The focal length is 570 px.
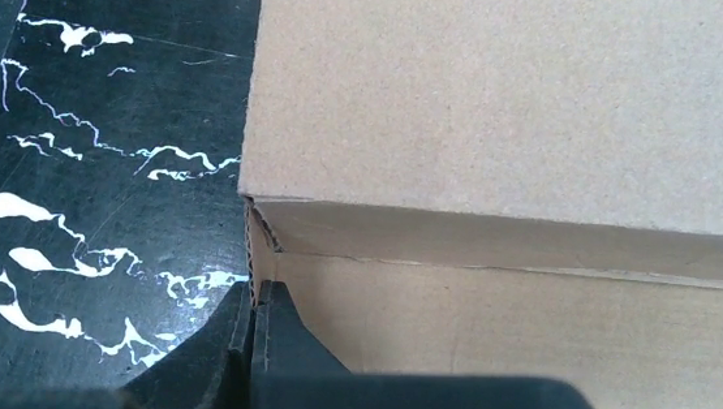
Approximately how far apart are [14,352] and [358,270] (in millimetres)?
110

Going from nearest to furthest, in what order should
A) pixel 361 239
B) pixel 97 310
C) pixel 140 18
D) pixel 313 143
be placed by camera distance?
pixel 313 143, pixel 361 239, pixel 97 310, pixel 140 18

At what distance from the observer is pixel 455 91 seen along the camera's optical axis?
0.119m

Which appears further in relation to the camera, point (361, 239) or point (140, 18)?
point (140, 18)

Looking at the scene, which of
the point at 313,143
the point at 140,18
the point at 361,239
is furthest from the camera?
the point at 140,18

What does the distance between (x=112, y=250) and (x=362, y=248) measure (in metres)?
0.082

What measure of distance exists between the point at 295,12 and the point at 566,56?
0.056m

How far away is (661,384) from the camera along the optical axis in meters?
0.157

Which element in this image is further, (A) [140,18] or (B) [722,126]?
(A) [140,18]

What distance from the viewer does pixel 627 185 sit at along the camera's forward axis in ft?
0.380

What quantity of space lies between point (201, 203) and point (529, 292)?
100 mm

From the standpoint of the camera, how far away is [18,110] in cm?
18.0

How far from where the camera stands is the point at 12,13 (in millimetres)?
193

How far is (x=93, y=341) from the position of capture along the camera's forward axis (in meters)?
0.163

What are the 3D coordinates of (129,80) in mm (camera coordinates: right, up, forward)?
(-78, 42, 184)

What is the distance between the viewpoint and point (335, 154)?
4.55 inches

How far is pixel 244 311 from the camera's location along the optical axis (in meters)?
0.114

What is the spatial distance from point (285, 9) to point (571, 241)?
7.9 cm

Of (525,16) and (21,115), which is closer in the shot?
(525,16)

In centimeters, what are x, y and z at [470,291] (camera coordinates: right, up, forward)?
(2.9, -2.4, 15.9)

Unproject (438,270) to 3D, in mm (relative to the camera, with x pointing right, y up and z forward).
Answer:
(21, -18, 160)

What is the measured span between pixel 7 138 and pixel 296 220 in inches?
4.66

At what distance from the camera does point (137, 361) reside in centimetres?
16.2
